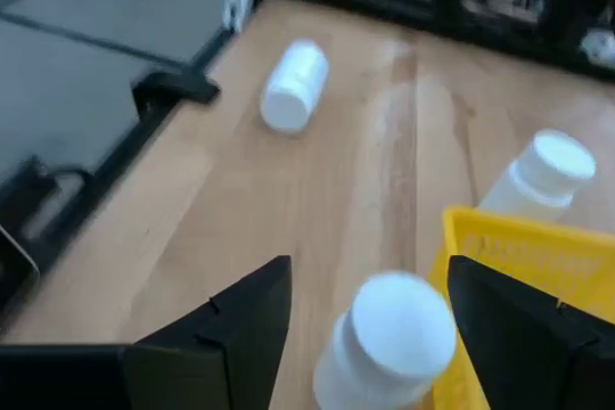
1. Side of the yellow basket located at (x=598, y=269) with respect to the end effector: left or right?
Right.
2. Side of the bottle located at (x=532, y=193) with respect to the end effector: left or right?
Right.
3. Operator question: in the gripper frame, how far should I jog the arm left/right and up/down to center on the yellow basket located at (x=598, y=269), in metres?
Right: 0.128 m, down: 0.042 m.
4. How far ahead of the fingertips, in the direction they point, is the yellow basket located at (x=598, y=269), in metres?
Approximately 0.072 m.
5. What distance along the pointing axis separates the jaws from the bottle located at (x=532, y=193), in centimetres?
Approximately 10.0 cm.
